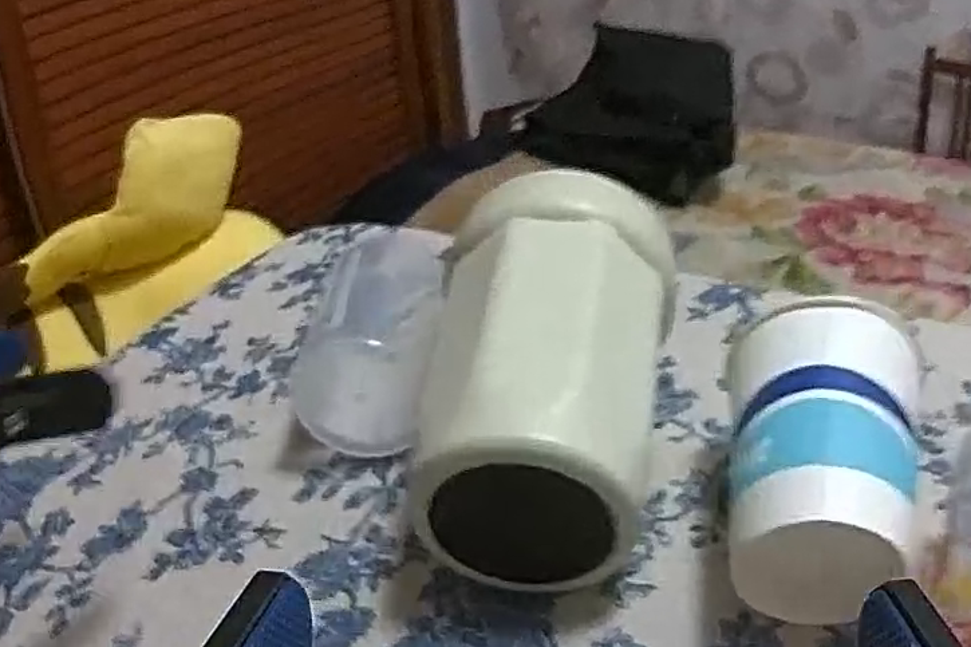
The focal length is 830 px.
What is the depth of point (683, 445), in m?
0.308
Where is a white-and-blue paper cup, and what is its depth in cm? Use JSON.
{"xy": [825, 377], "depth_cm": 23.7}
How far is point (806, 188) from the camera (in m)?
1.214
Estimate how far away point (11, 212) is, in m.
0.733
